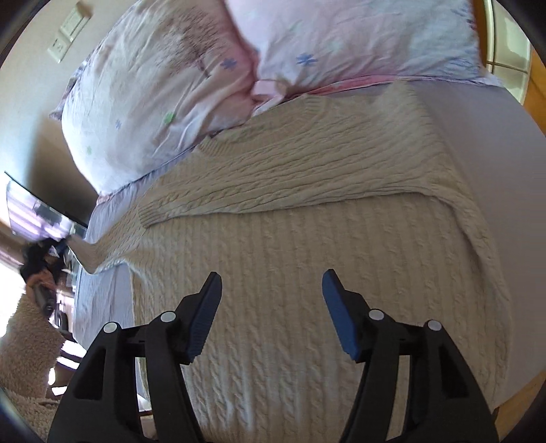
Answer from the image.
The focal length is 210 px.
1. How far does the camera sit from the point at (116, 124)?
Around 0.284 metres
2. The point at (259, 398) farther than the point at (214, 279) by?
Around 0.055 metres
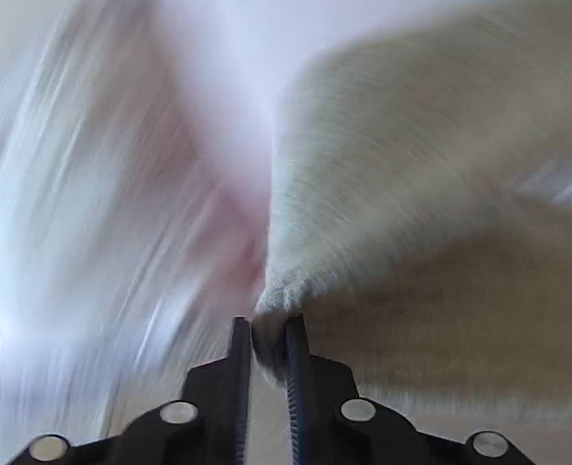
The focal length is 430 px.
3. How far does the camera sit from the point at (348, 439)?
Around 0.075 metres
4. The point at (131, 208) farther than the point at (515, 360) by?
Around 0.158 metres
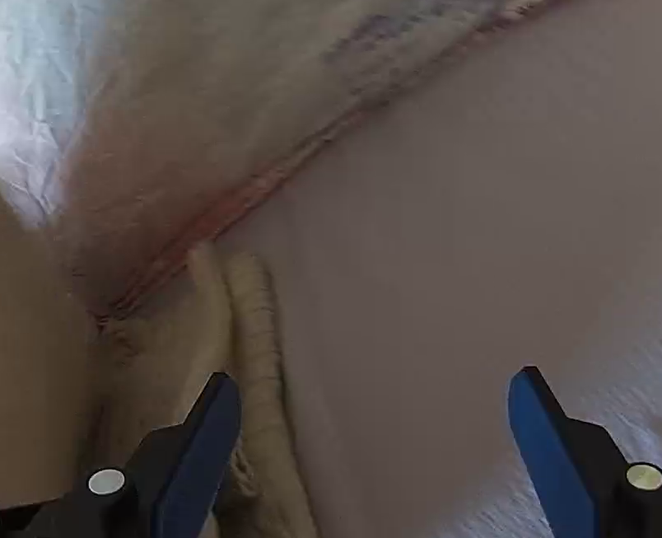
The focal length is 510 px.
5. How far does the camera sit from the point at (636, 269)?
Around 0.144 metres
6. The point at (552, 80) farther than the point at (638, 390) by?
Around 0.055 metres
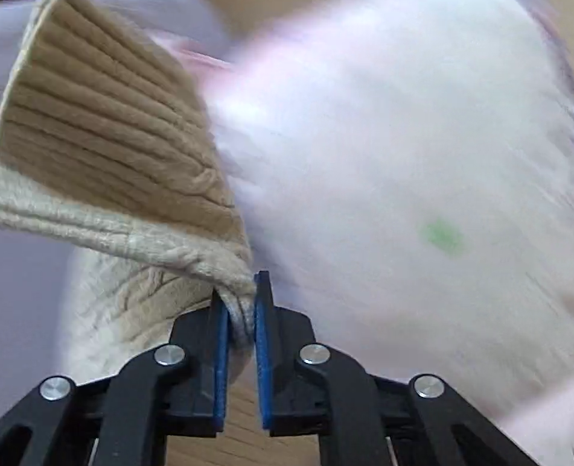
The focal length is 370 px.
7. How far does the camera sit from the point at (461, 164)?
Around 0.264 metres
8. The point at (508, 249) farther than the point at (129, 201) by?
Around 0.187 metres
